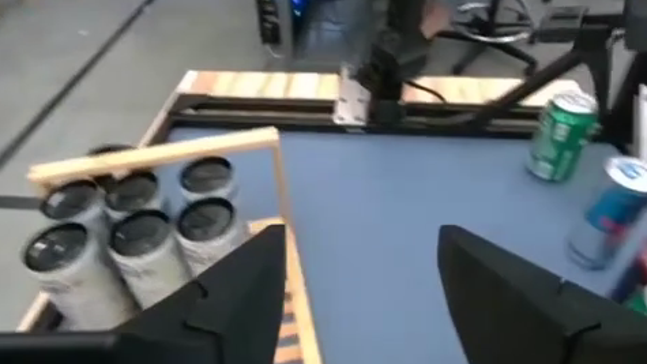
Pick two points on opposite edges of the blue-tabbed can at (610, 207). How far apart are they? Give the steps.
Actual size ≈ 13.7 cm
Opposite edges: (574, 259), (643, 162)
Size in the image = √((643 - 574)² + (259 - 162)²) = 119 px
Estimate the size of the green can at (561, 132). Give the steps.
Actual size ≈ 12.4 cm
Opposite edges: (539, 176), (583, 93)
Size in the image = √((583 - 539)² + (176 - 93)²) = 94 px
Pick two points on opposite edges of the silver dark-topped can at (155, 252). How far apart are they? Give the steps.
Actual size ≈ 5.1 cm
Opposite edges: (121, 270), (175, 242)
Size in the image = √((175 - 121)² + (270 - 242)²) = 61 px
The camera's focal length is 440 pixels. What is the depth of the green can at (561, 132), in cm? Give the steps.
Distance = focal length · actual size / size in the image = 440 · 12.4 / 94 = 58.0 cm
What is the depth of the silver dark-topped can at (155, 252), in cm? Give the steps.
Distance = focal length · actual size / size in the image = 440 · 5.1 / 61 = 36.8 cm
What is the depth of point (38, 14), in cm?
337.8
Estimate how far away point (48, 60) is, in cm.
281.2
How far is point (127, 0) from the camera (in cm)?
349.7
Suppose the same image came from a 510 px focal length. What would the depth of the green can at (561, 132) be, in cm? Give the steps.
Distance = focal length · actual size / size in the image = 510 · 12.4 / 94 = 67.3 cm
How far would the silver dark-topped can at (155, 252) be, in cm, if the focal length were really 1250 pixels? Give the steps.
Distance = focal length · actual size / size in the image = 1250 · 5.1 / 61 = 104.5 cm
